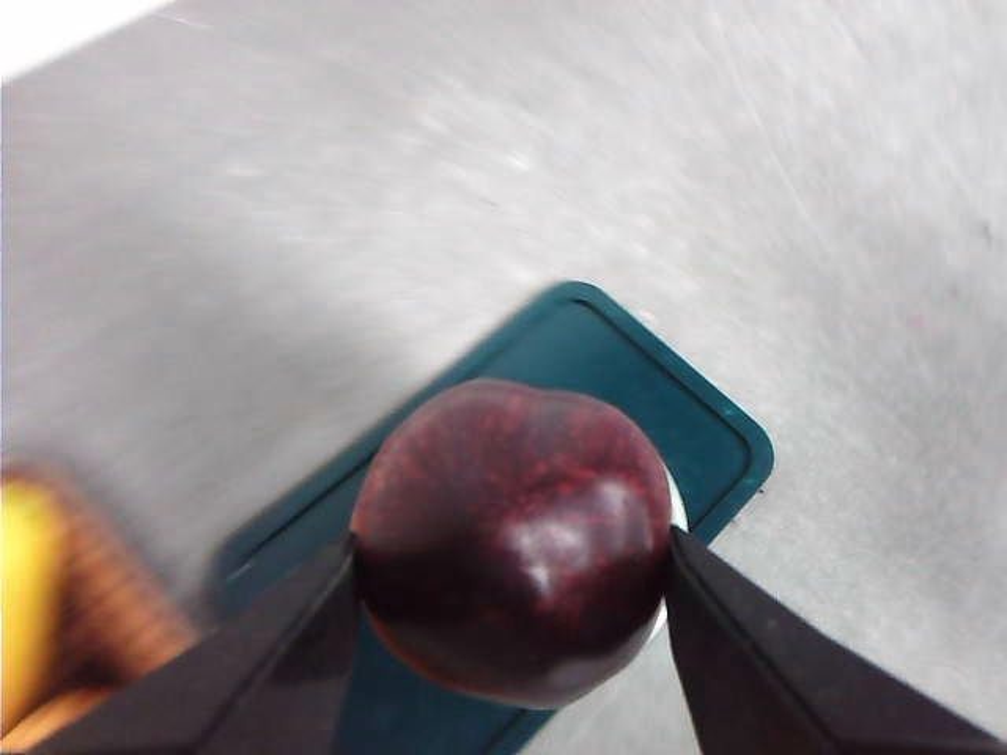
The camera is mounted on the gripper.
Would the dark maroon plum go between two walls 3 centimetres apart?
no
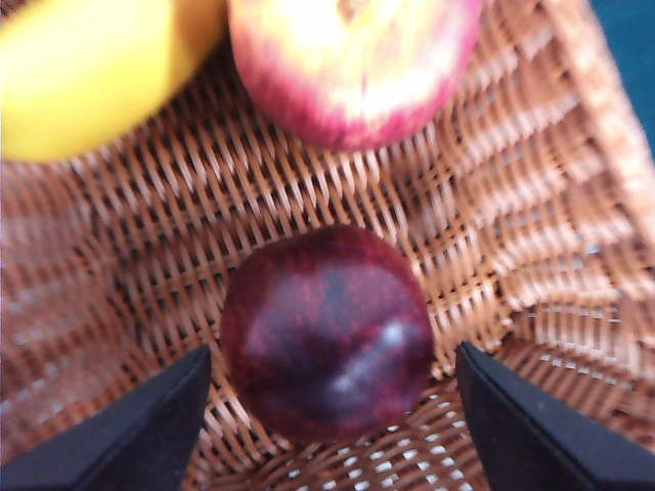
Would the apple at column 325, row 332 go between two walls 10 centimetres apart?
yes
